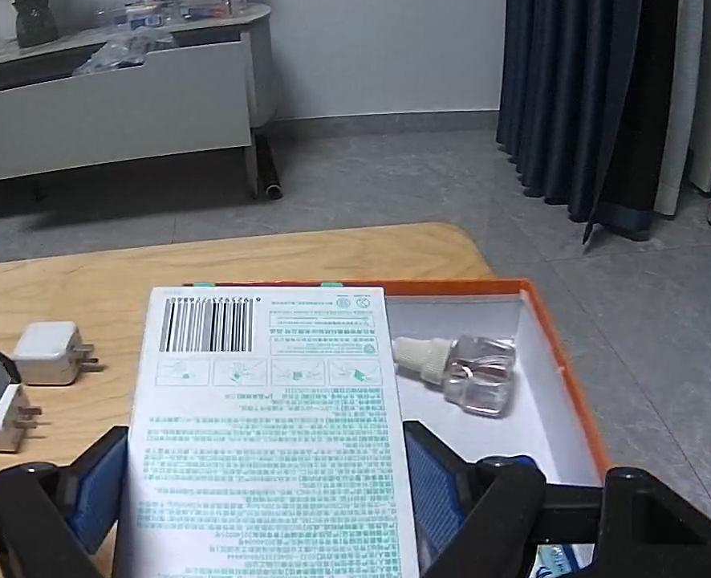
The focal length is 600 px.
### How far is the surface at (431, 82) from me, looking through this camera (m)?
Roughly 1.678 m from the viewpoint.

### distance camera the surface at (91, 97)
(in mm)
Estimated at 1086 mm.

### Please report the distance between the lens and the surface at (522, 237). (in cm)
Around 128.0 cm.

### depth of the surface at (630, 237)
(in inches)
The surface at (630, 237) sits about 50.8 in away.

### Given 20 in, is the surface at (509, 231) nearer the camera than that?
No.

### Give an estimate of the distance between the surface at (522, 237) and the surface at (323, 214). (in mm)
The distance is about 447 mm.

